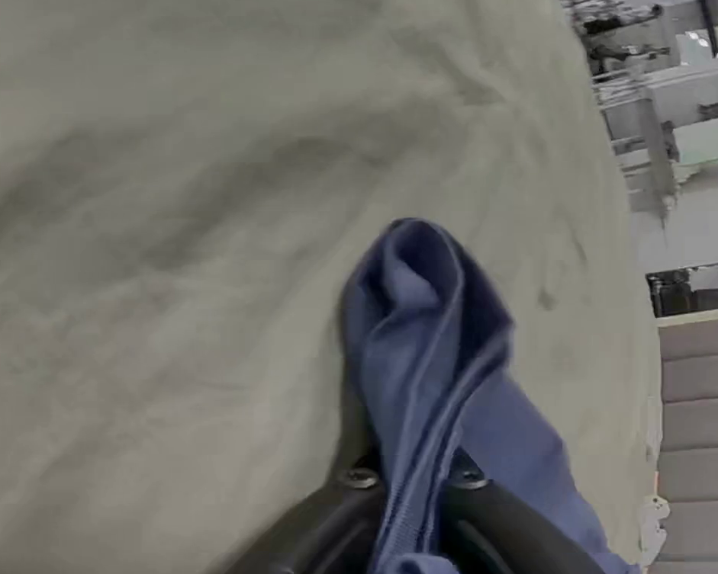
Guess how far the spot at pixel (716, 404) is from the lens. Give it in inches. Its depth is about 36.1 in.
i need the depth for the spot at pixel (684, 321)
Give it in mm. 1171 mm.
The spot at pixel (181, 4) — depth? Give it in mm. The depth is 77 mm.
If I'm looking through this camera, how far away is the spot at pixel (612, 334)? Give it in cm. The camera is 45.7 cm from the spot at pixel (612, 334).
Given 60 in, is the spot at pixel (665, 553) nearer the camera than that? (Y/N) Y
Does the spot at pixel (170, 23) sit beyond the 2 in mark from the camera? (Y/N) Y
